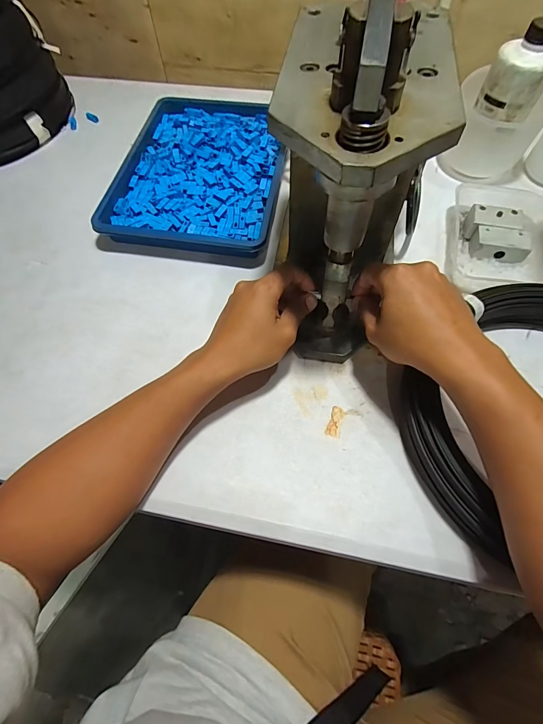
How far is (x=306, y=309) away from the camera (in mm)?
368

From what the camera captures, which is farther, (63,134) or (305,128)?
(63,134)

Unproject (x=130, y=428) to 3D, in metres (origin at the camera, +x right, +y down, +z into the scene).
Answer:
(-0.121, 0.057, 0.295)

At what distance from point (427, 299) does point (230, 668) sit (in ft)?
1.36

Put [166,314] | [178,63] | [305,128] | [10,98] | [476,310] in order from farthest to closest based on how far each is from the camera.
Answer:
[178,63] > [10,98] > [166,314] > [476,310] > [305,128]

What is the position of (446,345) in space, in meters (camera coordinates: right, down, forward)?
(0.138, -0.013, 0.271)

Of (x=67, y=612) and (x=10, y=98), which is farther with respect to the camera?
(x=67, y=612)

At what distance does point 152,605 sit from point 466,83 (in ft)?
4.08

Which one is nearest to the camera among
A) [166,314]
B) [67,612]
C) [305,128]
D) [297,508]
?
[305,128]

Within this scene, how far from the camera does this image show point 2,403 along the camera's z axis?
38.0 centimetres

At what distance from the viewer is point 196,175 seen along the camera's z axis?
0.53m

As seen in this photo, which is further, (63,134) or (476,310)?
(63,134)

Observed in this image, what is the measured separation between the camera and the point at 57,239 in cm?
49.5

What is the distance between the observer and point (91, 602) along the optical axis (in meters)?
0.88

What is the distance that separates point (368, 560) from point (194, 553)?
79.8 cm

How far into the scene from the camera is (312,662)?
1.198 ft

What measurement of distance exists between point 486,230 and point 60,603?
47.40 inches

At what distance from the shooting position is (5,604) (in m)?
0.22

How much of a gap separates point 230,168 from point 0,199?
0.36m

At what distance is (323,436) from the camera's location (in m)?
0.36

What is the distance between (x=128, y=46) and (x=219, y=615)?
3.455ft

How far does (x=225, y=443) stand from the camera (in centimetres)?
35.2

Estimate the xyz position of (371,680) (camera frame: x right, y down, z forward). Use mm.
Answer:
(121, 386, 415)
